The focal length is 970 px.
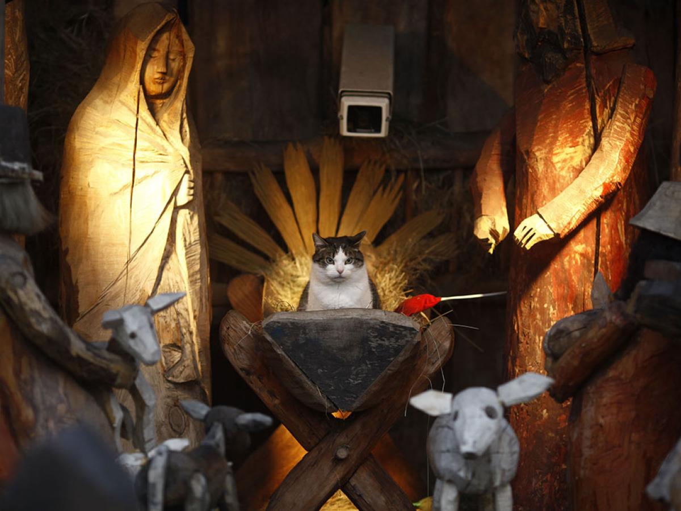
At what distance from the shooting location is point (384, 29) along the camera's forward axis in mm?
5133

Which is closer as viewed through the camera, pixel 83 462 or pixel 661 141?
pixel 83 462

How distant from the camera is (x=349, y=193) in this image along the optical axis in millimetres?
5324

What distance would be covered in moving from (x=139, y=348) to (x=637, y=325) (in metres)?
1.52

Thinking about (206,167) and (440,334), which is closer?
(440,334)

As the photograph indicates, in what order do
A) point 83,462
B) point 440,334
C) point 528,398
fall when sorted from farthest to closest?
point 440,334 > point 528,398 > point 83,462

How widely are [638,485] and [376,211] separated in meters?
2.34

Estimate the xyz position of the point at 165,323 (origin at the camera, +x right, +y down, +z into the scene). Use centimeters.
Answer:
(-73, 28, 406)

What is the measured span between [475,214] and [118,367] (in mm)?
1953

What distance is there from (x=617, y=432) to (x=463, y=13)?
2937mm

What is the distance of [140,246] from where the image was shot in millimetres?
4047

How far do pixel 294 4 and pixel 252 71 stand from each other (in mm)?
433

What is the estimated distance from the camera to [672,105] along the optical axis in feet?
16.3

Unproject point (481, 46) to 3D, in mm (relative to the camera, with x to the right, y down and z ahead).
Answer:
(779, -1155, 5344)

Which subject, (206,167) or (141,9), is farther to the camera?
(206,167)

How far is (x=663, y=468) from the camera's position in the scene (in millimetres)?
2471

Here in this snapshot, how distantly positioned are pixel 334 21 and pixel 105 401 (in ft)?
9.76

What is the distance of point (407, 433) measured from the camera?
215 inches

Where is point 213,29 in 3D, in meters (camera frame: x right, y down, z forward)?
(-0.69, -1.22, 5.23)

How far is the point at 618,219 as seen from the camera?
395cm

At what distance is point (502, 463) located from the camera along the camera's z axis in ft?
9.10

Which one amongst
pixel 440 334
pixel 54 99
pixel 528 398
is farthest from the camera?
pixel 54 99

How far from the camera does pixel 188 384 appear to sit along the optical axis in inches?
161
